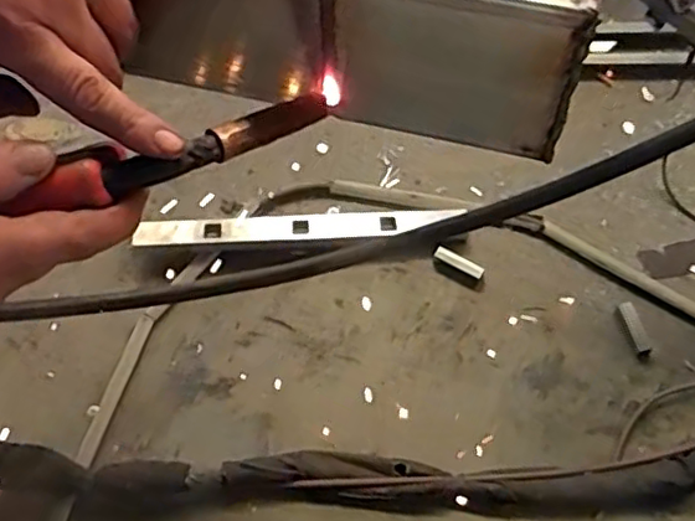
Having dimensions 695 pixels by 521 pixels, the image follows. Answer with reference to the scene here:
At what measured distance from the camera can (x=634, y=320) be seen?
1.084 metres

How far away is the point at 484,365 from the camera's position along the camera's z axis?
1062 millimetres

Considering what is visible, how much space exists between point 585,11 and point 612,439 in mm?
813

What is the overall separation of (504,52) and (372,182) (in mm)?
898

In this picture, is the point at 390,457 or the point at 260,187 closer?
the point at 390,457

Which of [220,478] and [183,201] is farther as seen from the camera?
[183,201]

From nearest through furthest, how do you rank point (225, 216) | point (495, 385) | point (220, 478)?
point (220, 478) < point (495, 385) < point (225, 216)

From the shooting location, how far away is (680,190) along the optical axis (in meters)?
1.190

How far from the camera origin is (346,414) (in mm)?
1025

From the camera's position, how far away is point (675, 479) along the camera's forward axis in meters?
0.952

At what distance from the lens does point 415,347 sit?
42.45 inches

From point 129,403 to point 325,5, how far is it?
82.6cm

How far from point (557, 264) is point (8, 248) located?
0.944 meters

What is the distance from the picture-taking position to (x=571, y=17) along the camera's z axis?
0.316 metres

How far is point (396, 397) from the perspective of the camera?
3.413 feet

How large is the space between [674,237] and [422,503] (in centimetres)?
57.5

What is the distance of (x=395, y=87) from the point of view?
37.4 centimetres

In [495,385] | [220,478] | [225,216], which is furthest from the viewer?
[225,216]

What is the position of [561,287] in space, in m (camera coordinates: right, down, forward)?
(0.322, 0.040, 1.114)

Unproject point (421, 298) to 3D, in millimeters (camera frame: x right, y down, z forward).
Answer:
(111, 57, 1112)

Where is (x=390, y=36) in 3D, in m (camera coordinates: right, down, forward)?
(0.020, -0.106, 0.350)

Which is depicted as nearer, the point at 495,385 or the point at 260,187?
the point at 495,385

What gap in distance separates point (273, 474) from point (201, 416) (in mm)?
142
